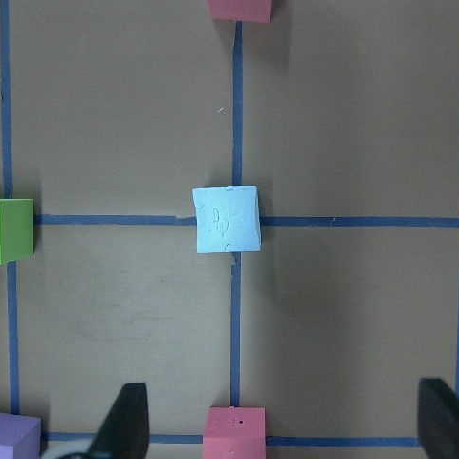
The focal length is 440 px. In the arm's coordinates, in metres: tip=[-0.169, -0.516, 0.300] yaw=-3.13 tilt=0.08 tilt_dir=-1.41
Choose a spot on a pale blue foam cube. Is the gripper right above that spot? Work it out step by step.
Pale blue foam cube: pixel (227, 210)
Going straight down, the gripper lands at: (263, 277)
Offset right in the image ≈ -0.033 m
Offset up in the image ≈ 0.069 m
Image right, in the arm's axes = (cos(yaw), sin(yaw)) = (cos(-3.13), sin(-3.13)) = (-1.000, -0.012)
Image up, in the arm's axes = (-sin(yaw), cos(yaw)) = (0.012, -1.000)
Move = offset right × image right + offset up × image up = -0.033 × (-1.000, -0.012) + 0.069 × (0.012, -1.000) = (0.034, -0.069) m
Goal = tip + move = (-0.169, -0.516) + (0.034, -0.069) = (-0.135, -0.585) m
Distance to move = √(0.034² + (-0.069)²) = 0.077 m
Lined up (within 0.02 m)? 0.077 ≥ 0.02, so no
